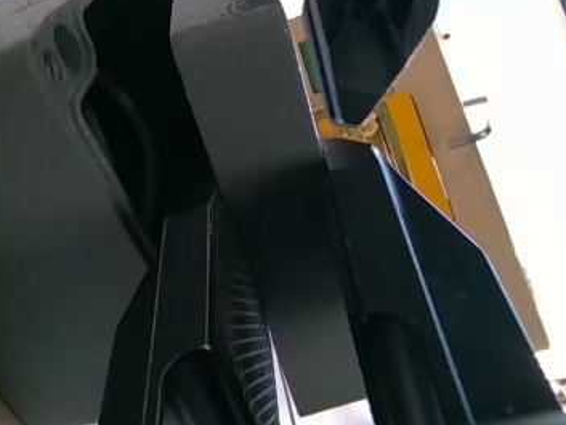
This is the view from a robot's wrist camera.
depth of the point at (165, 287)
Use cm. -> About 7.2 cm.
depth of the point at (21, 217)
Use cm. -> About 8.4 cm.
depth of the point at (143, 186)
Use cm. -> About 9.0 cm.
depth of the point at (521, 340)
Use cm. -> About 6.4 cm.
depth of the point at (276, 48)
Use cm. -> About 7.7 cm.
depth of the point at (23, 188)
Use cm. -> About 8.2 cm.
